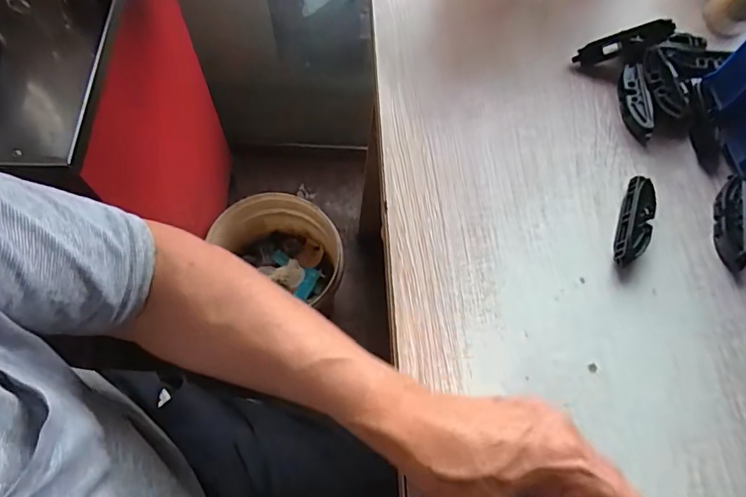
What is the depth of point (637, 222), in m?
0.373
